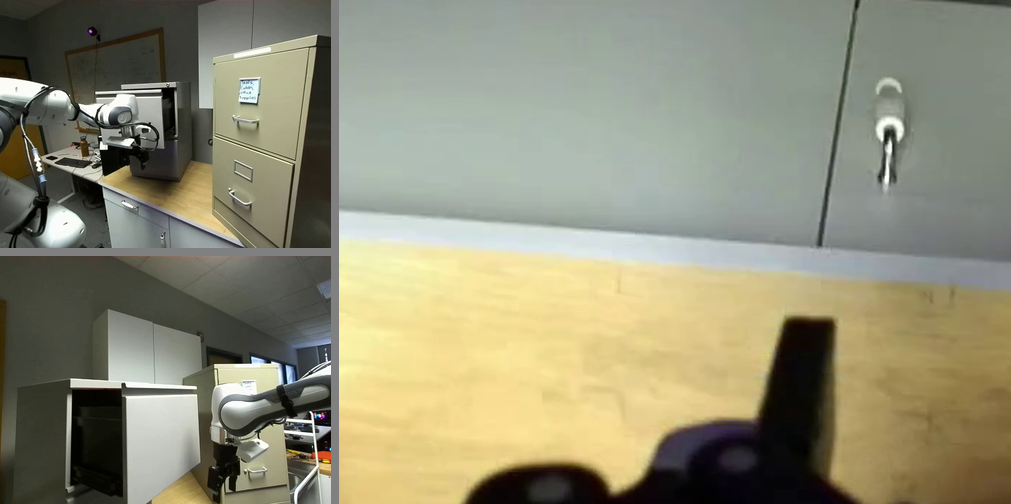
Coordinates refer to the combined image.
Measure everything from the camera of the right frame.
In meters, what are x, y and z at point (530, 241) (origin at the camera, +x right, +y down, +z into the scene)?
(-0.058, -0.004, 0.468)

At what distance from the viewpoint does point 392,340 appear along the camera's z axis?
19.20 inches

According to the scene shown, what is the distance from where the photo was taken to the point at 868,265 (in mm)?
449

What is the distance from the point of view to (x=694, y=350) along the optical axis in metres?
0.465

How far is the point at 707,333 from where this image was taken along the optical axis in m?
0.460

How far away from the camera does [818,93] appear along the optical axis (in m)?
0.730

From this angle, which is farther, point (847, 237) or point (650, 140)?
point (650, 140)

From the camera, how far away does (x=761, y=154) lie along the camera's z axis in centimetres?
61.6

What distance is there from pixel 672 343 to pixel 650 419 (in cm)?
3.9

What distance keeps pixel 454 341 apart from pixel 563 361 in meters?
0.046

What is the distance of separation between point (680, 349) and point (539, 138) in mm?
211

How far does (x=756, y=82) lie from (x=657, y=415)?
0.341m

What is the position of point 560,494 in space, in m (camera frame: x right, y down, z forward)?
(-0.012, 0.026, 0.118)

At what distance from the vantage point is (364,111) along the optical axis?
669mm

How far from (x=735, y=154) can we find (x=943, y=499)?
0.776ft

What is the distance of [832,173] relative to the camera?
589 mm

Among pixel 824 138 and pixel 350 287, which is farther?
pixel 824 138

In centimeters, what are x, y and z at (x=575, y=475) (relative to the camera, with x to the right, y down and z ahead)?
(-1.1, 2.5, 12.3)

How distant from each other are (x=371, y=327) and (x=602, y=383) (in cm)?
9.8

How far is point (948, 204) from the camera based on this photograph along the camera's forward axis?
1.805ft

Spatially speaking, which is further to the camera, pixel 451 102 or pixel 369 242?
pixel 451 102
